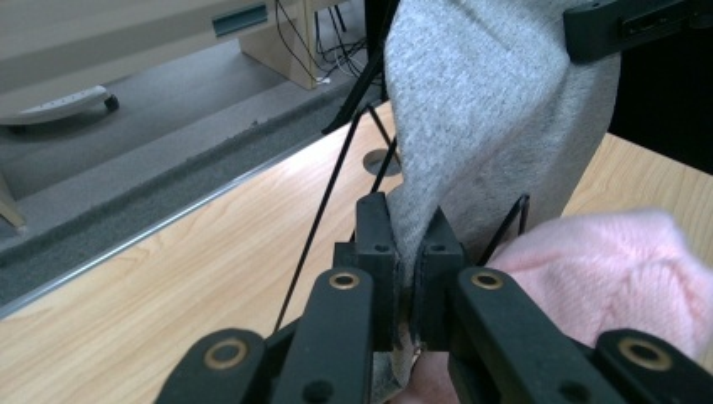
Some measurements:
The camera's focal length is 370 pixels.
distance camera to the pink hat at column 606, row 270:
4.1 in
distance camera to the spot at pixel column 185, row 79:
66.9 in
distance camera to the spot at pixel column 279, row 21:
54.8 in
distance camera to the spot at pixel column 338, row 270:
3.0 in
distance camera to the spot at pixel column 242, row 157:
52.4 in
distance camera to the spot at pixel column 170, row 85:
65.7 in
